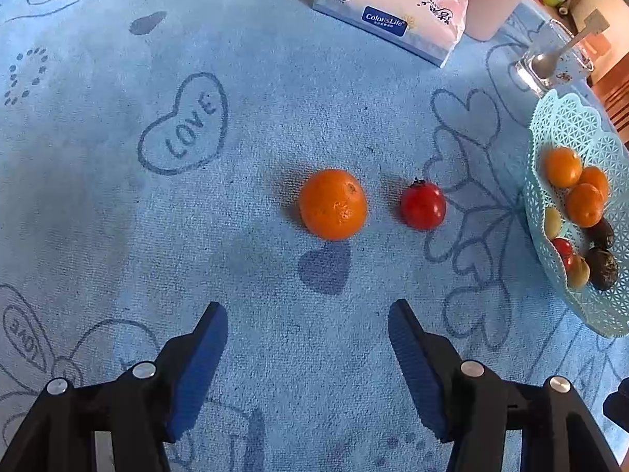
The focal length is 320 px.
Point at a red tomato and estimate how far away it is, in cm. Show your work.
Pixel: (421, 201)
Endpoints: (423, 180), (423, 230)
Size in the image = 230 − 180 = 50 px
Physical size ≈ 3.0 cm
Distance = focal length × physical size / size in the image = 320 × 3.0 / 50 = 19.2 cm
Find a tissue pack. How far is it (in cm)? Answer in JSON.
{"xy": [407, 2], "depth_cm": 20.3}
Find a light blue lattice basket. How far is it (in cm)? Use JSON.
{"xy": [563, 121], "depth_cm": 22.1}
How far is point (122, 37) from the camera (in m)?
0.20
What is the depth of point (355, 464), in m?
0.15
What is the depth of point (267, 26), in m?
0.23
